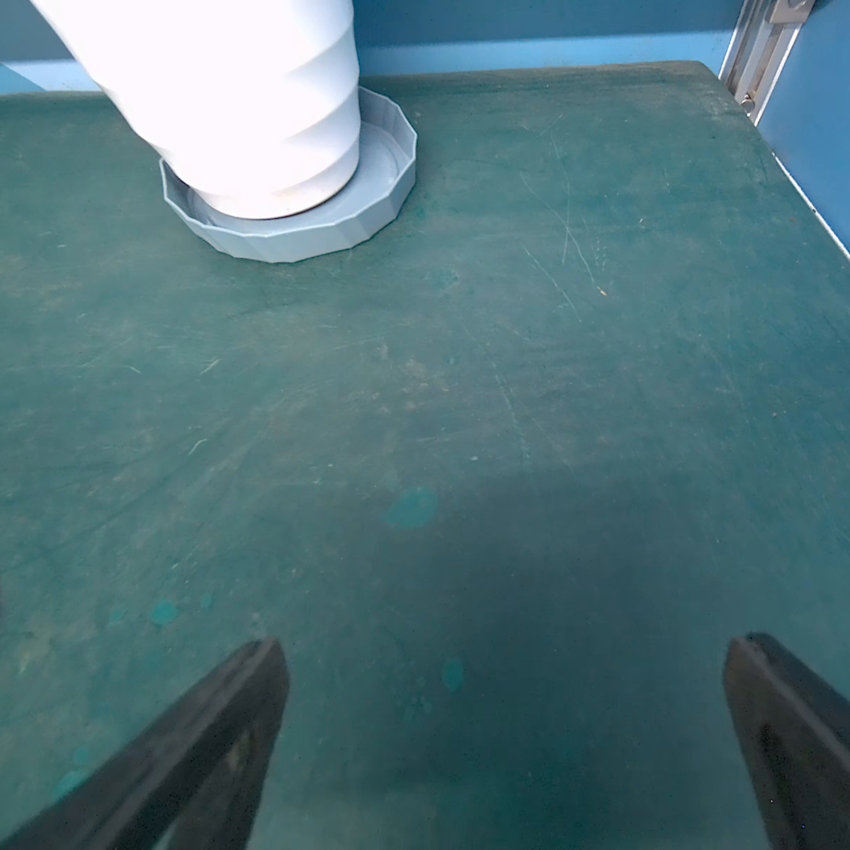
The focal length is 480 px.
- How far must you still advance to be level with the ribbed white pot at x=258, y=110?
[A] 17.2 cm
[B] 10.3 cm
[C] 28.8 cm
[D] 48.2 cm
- [A]
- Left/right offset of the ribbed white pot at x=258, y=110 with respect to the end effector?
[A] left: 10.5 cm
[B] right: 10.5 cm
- [A]
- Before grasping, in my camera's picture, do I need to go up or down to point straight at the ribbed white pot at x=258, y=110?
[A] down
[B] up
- [B]
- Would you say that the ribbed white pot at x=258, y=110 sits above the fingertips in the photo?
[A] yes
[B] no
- [A]
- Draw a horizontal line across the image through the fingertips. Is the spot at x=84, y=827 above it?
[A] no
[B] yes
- [A]
